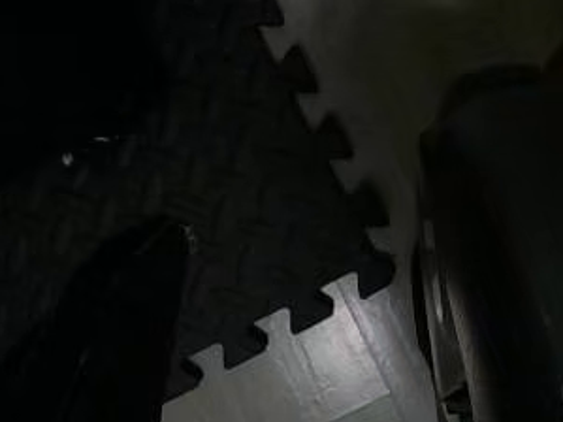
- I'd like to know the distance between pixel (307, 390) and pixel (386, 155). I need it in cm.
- 18.3 cm
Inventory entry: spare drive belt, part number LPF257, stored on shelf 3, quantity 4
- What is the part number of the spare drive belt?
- LPF257
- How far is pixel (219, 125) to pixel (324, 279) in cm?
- 13.0 cm
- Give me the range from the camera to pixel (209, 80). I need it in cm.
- 52.9 cm
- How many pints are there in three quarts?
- There are six pints in three quarts.
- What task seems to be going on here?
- No clear task; the camera just faces the floor
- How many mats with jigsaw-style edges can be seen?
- There is one mat with jigsaw-style edges.
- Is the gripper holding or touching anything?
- It doesn't appear to be holding anything, though the image is too dark to be certain.
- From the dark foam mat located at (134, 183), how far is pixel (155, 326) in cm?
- 44.4 cm
